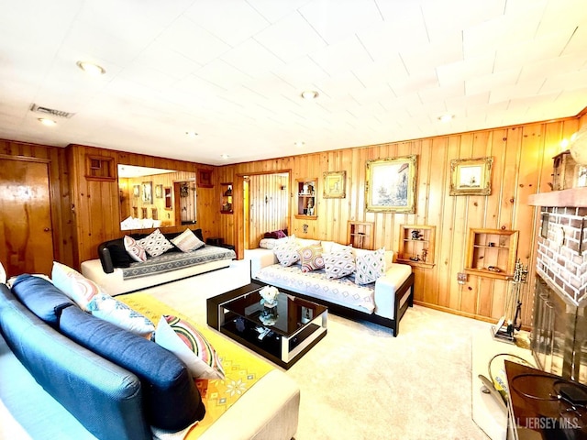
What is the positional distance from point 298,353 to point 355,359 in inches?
20.9

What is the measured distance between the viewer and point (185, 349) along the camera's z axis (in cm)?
113

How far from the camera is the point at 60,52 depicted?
1482mm

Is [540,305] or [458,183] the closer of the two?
[540,305]

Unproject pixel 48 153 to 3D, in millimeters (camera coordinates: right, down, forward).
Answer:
(-4162, -1128, 4086)

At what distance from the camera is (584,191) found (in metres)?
1.32

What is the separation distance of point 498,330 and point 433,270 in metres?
0.96

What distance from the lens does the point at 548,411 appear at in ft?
3.77

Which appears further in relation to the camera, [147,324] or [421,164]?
[421,164]

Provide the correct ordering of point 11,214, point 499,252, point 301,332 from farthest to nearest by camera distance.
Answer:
point 11,214 → point 499,252 → point 301,332

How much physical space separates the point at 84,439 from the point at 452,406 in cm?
219

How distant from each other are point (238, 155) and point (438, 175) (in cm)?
344

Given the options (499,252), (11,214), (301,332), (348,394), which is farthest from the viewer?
(11,214)

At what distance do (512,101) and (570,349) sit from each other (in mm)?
1993

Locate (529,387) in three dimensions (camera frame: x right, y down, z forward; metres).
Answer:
(1.26, 0.89, 1.29)

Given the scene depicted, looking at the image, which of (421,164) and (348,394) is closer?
(348,394)

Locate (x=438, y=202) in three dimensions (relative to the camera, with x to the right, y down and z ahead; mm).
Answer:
(1986, -244, 3291)

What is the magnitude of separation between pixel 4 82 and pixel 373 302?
3844 millimetres

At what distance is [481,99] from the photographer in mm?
2107

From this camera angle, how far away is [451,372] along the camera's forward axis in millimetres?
2080

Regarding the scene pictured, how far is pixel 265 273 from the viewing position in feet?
12.1

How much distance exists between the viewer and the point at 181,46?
55.4 inches

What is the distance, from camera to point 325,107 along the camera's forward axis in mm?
2307
